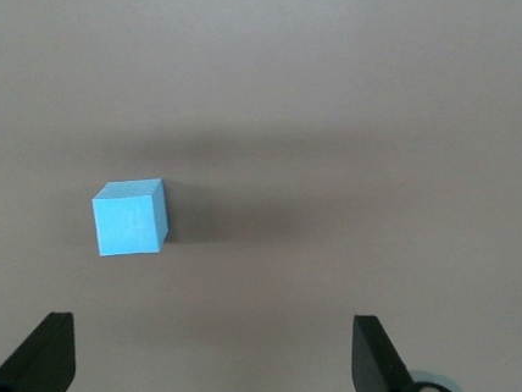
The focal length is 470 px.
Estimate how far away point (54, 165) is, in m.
0.52
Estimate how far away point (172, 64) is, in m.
0.50
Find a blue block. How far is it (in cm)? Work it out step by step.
Location: (128, 208)
Edges: (127, 181), (133, 253)
Apparent size = √((133 - 127)² + (253 - 181)²) = 72 px
Actual size ≈ 7.7 cm
Depth = focal length × actual size / apparent size = 470 × 7.7 / 72 = 50.3 cm
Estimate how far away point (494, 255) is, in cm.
54.9
